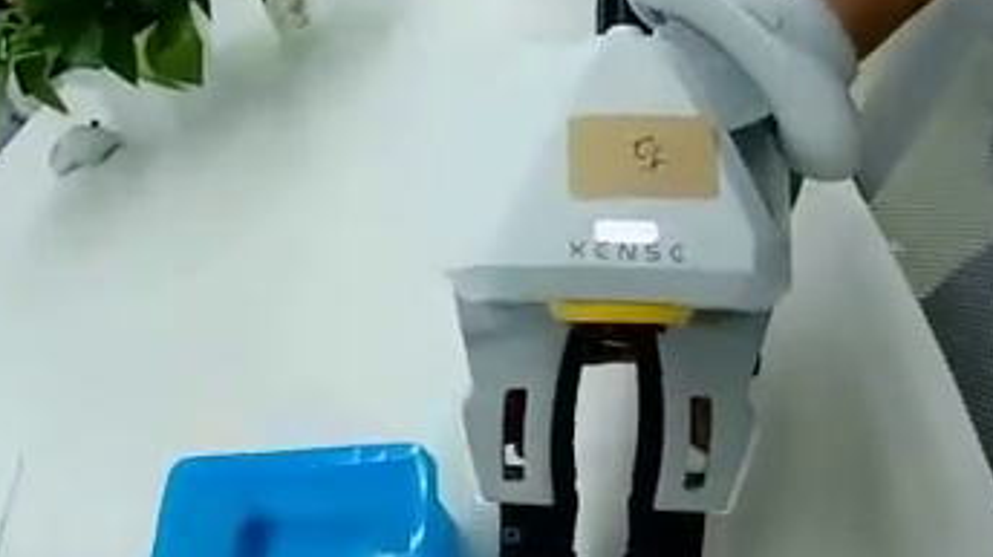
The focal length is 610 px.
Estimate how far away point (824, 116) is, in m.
0.097
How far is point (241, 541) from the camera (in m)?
0.238
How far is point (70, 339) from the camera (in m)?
0.343
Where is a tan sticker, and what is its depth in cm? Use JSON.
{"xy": [645, 157], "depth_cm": 9.8}
